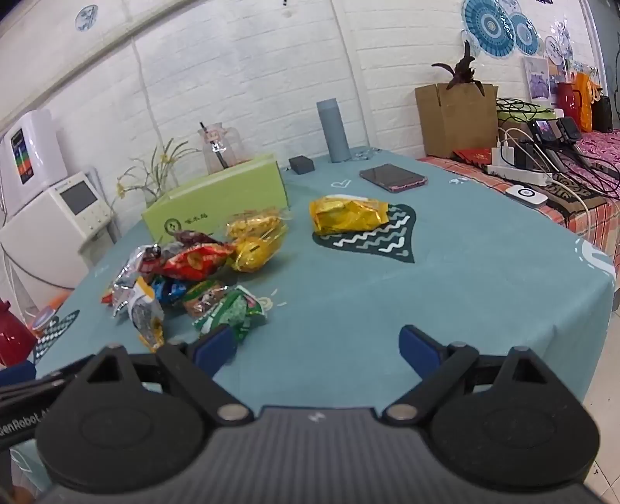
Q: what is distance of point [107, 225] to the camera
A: ~87.3cm
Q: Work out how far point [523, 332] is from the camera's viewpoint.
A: ~17.6cm
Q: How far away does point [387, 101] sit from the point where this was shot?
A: ~88.1cm
